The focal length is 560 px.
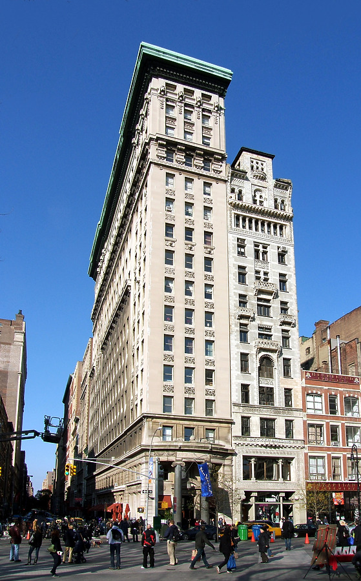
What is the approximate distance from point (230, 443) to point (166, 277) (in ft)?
67.8

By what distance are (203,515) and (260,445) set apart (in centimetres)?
1190

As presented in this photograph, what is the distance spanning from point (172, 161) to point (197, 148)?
14.1ft

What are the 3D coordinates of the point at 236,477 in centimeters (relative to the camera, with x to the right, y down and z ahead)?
(625, 2079, 6266)

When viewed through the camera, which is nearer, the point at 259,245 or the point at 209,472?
the point at 209,472

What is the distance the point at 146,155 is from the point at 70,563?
5655 centimetres

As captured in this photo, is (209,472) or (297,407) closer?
(209,472)

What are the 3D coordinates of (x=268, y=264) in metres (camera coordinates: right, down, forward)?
(11.71, -3.49, 75.12)

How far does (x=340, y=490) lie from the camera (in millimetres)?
65875

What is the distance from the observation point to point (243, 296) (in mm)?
71938

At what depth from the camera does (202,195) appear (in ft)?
245

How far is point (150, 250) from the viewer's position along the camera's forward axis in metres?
68.5

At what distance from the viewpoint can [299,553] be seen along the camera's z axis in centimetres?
3544

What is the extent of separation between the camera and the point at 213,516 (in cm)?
6041

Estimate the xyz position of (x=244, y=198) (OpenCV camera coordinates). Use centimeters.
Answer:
(880, -1267, 7756)

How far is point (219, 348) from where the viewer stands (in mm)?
67062

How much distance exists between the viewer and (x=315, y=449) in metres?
67.5

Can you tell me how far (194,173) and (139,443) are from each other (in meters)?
35.8

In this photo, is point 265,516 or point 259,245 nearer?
point 265,516

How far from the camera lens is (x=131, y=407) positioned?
233ft

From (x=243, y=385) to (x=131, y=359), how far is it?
51.7 feet
